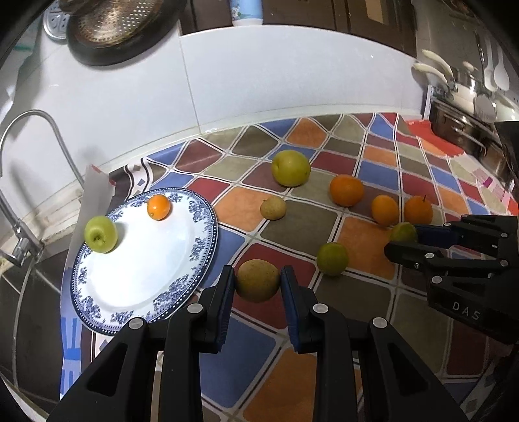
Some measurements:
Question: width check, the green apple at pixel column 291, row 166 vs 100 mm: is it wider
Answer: No.

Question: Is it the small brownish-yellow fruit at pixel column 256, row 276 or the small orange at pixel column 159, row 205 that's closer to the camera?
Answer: The small brownish-yellow fruit.

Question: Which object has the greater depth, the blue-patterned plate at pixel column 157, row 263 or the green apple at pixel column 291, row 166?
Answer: The green apple.

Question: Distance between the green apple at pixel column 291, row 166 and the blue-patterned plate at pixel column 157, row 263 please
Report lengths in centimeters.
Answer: 19.2 cm.

